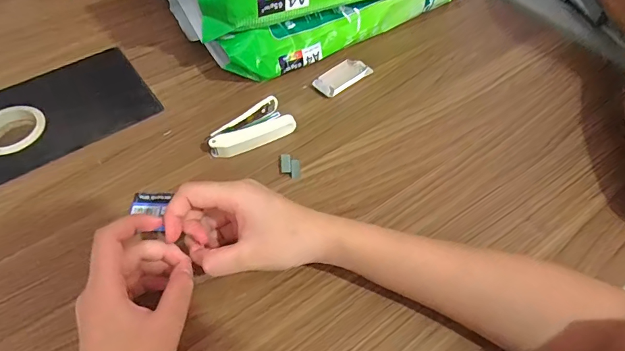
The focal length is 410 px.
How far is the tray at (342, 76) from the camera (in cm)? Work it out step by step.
Edges: (318, 91), (364, 63)
True size ≈ 6.5 cm
Apparent size = √((364 - 318)² + (91 - 63)²) = 54 px
Distance = focal length × true size / apparent size = 410 × 6.5 / 54 = 49.4 cm
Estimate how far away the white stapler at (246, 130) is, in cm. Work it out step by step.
Edges: (213, 157), (290, 114)
True size ≈ 9.3 cm
Apparent size = √((290 - 213)² + (157 - 114)²) = 88 px
Distance = focal length × true size / apparent size = 410 × 9.3 / 88 = 43.3 cm
